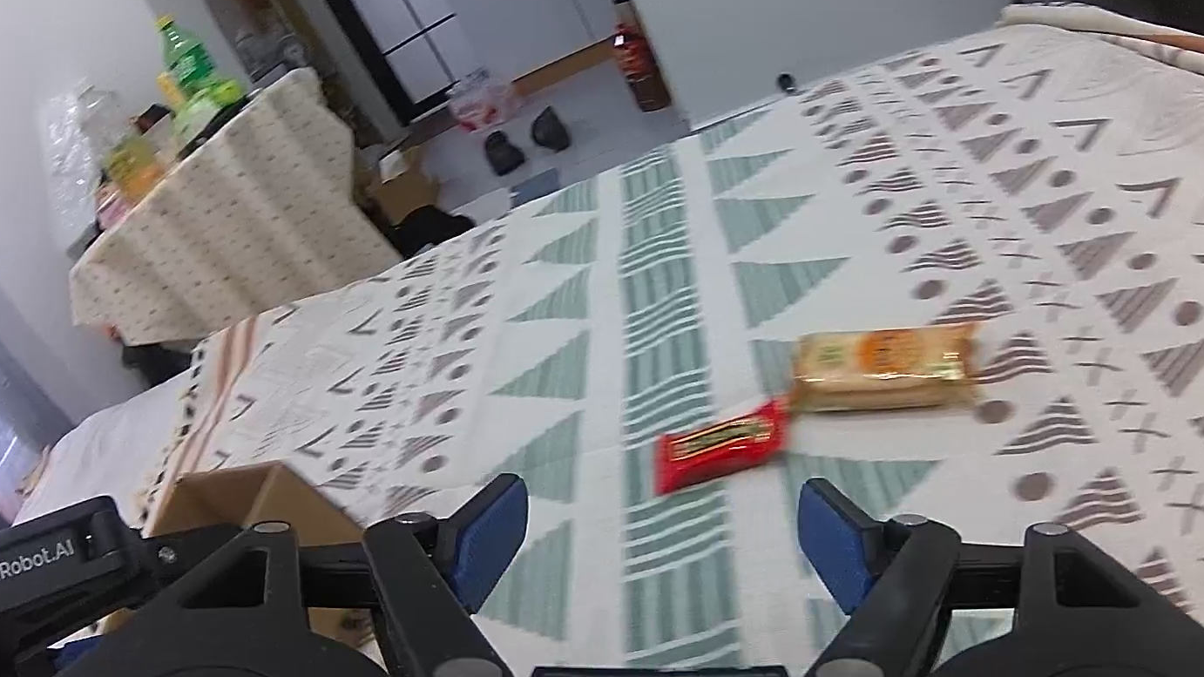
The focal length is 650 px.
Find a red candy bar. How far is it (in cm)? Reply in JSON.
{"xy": [721, 446], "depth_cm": 31.1}
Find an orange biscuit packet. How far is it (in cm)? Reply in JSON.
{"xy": [882, 368], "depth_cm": 29.3}
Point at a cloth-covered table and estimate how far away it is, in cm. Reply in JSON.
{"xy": [225, 202], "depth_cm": 79.0}
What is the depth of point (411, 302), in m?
0.627
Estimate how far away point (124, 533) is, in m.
0.111
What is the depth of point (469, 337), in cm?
51.4
